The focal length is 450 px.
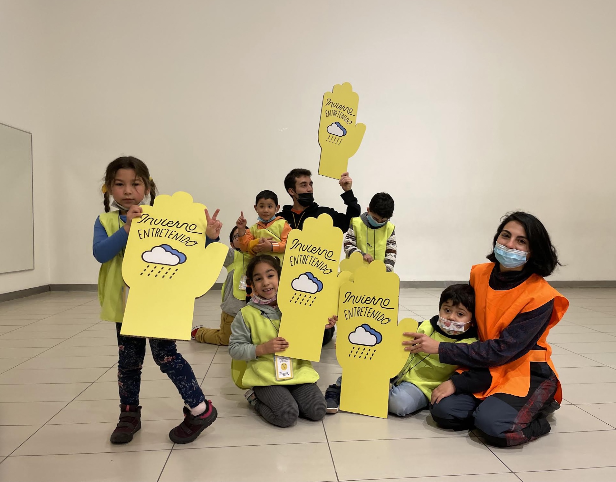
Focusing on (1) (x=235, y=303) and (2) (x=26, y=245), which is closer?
(1) (x=235, y=303)

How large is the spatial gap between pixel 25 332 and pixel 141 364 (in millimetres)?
2323

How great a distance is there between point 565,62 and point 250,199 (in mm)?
4439

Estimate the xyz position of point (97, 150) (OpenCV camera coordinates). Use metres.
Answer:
(-2.55, -1.09, 5.41)

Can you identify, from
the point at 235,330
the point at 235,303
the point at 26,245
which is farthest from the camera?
the point at 26,245

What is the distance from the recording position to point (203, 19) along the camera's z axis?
5.42 meters

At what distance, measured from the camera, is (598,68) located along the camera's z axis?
5832 millimetres

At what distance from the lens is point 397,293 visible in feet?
6.64

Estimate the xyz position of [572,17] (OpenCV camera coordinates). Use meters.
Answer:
(3.40, -2.88, 5.77)

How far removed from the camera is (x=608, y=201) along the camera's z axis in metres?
5.89

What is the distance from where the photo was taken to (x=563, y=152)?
19.1 feet

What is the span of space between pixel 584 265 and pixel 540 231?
4892mm

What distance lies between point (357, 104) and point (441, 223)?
3221 millimetres

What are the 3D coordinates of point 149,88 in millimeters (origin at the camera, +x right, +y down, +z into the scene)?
(-1909, -1840, 5402)

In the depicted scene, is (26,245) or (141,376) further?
(26,245)

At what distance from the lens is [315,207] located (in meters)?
3.24

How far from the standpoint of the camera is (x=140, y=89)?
17.7 ft

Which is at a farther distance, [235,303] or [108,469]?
[235,303]

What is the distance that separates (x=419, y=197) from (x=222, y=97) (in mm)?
2750

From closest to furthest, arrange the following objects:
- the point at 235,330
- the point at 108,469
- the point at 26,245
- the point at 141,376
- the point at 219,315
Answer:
the point at 108,469
the point at 235,330
the point at 141,376
the point at 219,315
the point at 26,245

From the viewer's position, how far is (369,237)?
119 inches

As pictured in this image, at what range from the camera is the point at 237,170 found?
5.52 metres

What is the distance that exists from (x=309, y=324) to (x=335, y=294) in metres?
0.19
